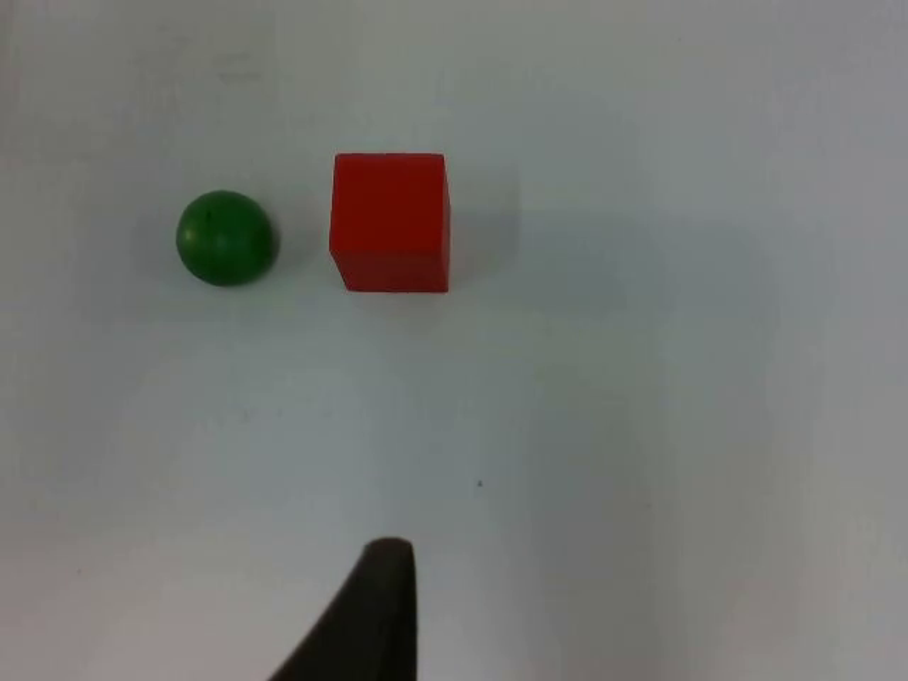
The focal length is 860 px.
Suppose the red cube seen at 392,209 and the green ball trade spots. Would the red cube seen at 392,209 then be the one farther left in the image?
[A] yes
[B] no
[A] yes
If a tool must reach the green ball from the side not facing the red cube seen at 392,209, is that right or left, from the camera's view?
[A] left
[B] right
[A] left
